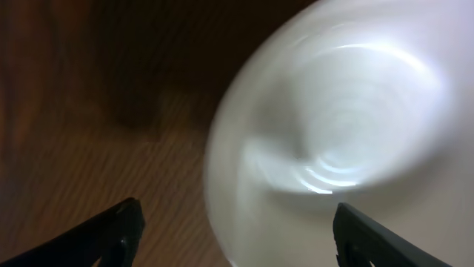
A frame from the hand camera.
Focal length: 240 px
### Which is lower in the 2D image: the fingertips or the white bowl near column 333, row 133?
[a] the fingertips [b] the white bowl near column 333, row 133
[a] the fingertips

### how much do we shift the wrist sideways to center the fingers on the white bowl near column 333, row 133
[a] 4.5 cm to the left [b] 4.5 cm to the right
[b] 4.5 cm to the right

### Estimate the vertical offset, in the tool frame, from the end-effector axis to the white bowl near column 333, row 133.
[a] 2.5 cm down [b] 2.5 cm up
[b] 2.5 cm up

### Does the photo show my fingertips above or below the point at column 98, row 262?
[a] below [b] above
[b] above

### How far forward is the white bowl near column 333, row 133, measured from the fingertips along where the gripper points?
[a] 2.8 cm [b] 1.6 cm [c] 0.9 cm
[a] 2.8 cm

